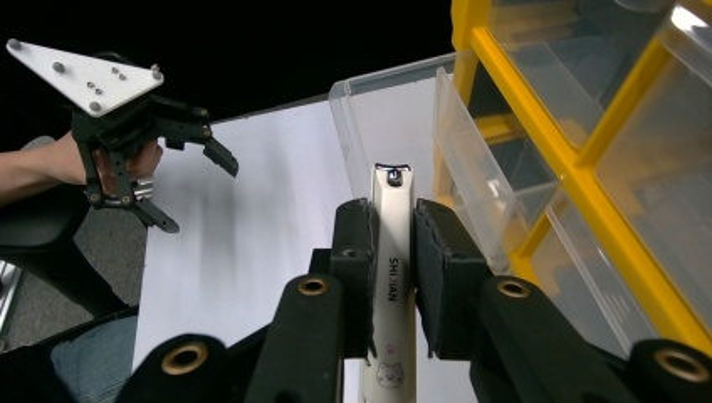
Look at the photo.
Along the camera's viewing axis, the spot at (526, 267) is 0.25 metres out.
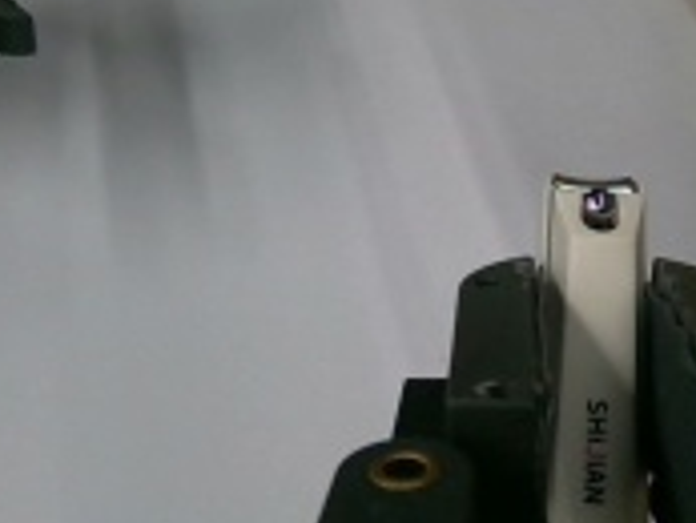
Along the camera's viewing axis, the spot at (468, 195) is 0.32 metres out.
